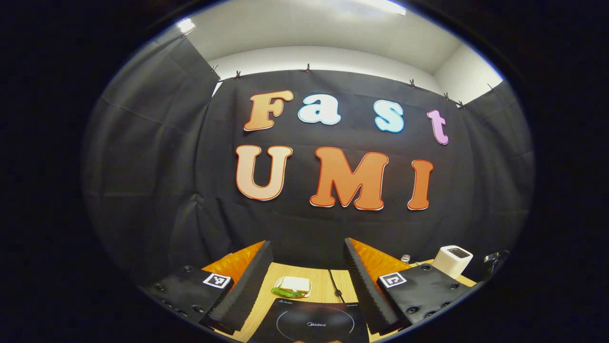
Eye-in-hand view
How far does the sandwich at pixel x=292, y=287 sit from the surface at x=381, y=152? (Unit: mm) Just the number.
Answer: 748
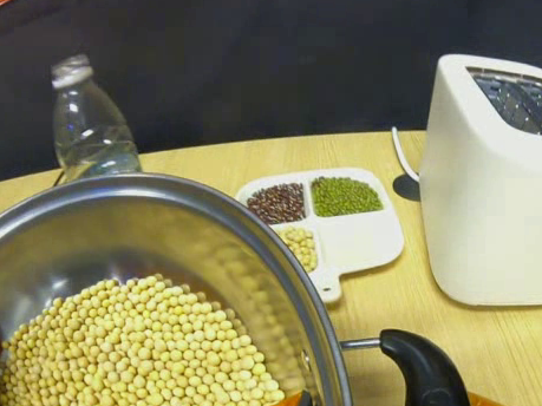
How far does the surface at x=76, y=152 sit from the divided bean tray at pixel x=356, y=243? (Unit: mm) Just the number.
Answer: 255
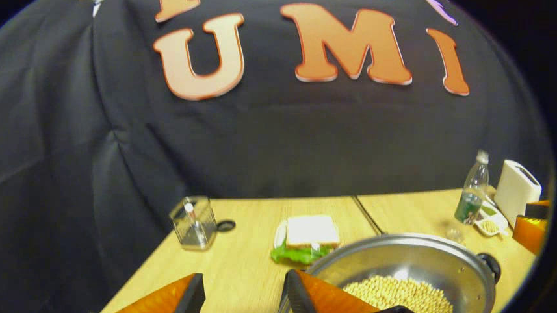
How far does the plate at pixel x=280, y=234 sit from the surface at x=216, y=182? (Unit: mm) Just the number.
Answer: 372
